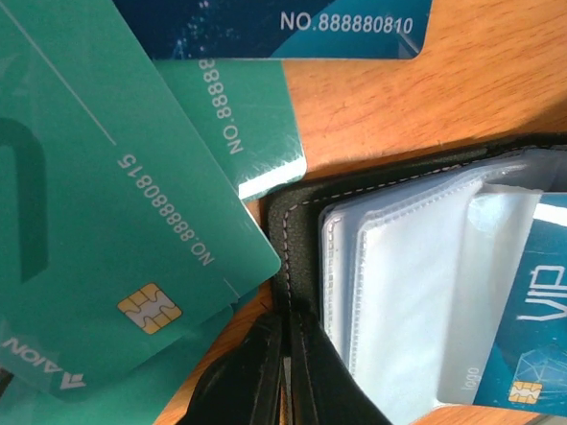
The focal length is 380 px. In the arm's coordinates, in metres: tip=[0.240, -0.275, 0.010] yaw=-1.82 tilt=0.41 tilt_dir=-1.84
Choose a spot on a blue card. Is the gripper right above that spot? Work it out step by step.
Blue card: pixel (185, 15)
Spot straight below the gripper: (286, 332)
Offset right in the picture ≈ -0.017 m
Offset up in the picture ≈ 0.072 m
Picture right, in the arm's axes = (cos(yaw), sin(yaw)) = (cos(-1.82), sin(-1.82)) = (-0.247, -0.969)
Picture up, in the arm's axes = (-sin(yaw), cos(yaw)) = (0.969, -0.247)
Move = offset right × picture right + offset up × picture up = -0.017 × (-0.247, -0.969) + 0.072 × (0.969, -0.247) = (0.074, -0.001) m
New position = tip + move = (0.240, -0.275) + (0.074, -0.001) = (0.314, -0.276) m
Distance to move = √(0.074² + (-0.001)²) = 0.074 m
Lined up (within 0.02 m)? 0.074 ≥ 0.02, so no
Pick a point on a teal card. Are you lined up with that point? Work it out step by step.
Teal card: pixel (119, 240)
Spot straight below the gripper: (286, 332)
Offset right in the picture ≈ -0.033 m
Offset up in the picture ≈ 0.037 m
Picture right, in the arm's axes = (cos(yaw), sin(yaw)) = (cos(-1.82), sin(-1.82)) = (-0.247, -0.969)
Picture up, in the arm's axes = (-sin(yaw), cos(yaw)) = (0.969, -0.247)
Move = offset right × picture right + offset up × picture up = -0.033 × (-0.247, -0.969) + 0.037 × (0.969, -0.247) = (0.044, 0.023) m
New position = tip + move = (0.240, -0.275) + (0.044, 0.023) = (0.284, -0.252) m
Distance to move = √(0.044² + 0.023²) = 0.050 m
Lined up (within 0.02 m)? 0.050 ≥ 0.02, so no
